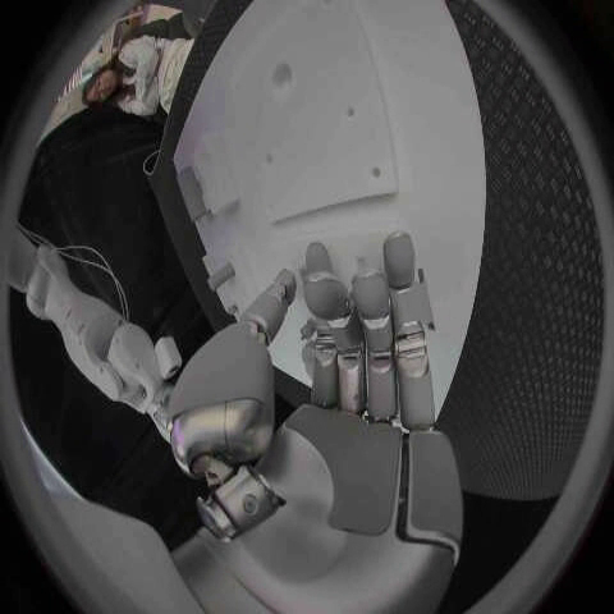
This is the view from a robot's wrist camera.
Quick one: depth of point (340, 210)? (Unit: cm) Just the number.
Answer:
11.0
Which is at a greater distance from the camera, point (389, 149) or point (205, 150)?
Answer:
point (205, 150)
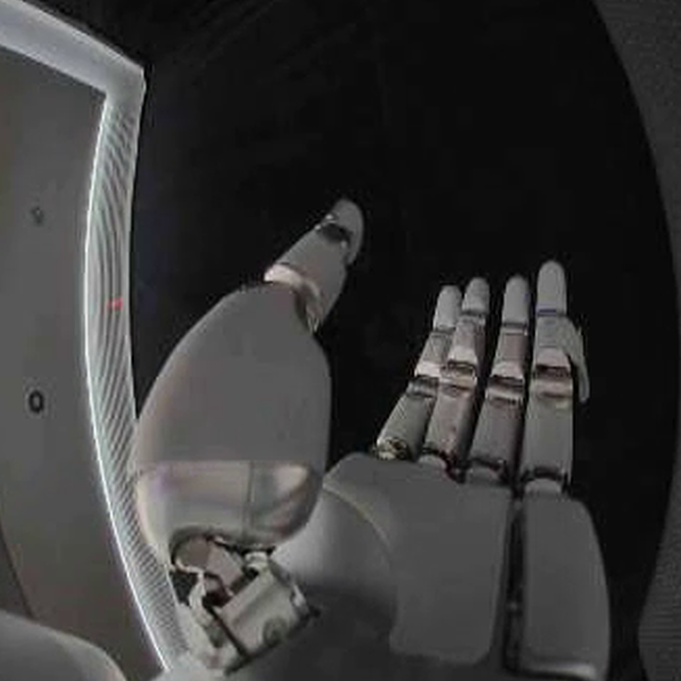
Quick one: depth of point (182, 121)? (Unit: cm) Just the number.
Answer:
96.2
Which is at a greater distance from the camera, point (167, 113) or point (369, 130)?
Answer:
point (167, 113)
